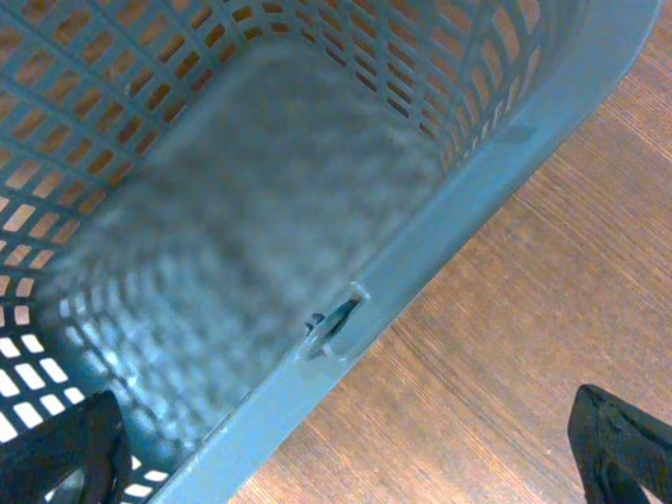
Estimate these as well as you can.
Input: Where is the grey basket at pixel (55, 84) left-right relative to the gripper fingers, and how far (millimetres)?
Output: Maybe 192 mm left.
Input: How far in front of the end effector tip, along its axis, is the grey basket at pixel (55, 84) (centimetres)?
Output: 24.0 cm in the pointing direction.
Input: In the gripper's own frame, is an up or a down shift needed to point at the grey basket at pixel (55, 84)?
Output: You'd move up.
